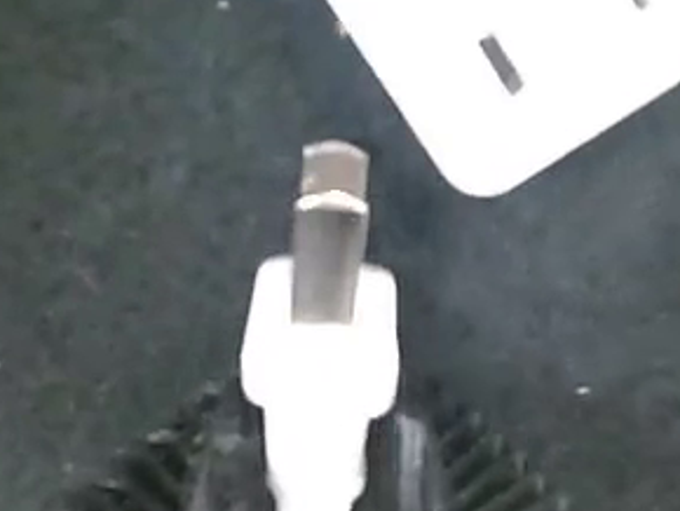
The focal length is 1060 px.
Prompt: Tell me the distance from the viewpoint to the two-prong plug at (320, 336). Measure in meters. A rough figure will do.
Response: Estimated at 0.11 m.

Prompt: What's the depth to pixel (578, 385) (meters)? A rough figure will do.
Response: Maybe 0.12 m.

Prompt: Checking: how far is pixel (209, 404) from my camera right now (meters)? A rough figure will do.
Response: 0.12 m.

Prompt: How long would a straight line from pixel (636, 338) to the two-prong plug at (320, 336) be (meters)? A rough figure will do.
Response: About 0.04 m, straight-line.

Prompt: For this image, determine the depth of pixel (594, 495). Measure in meters. A rough figure will do.
Response: The depth is 0.13 m.

Prompt: Find the depth of pixel (181, 219). Measure in meters. A rough figure will do.
Response: It's 0.11 m away.

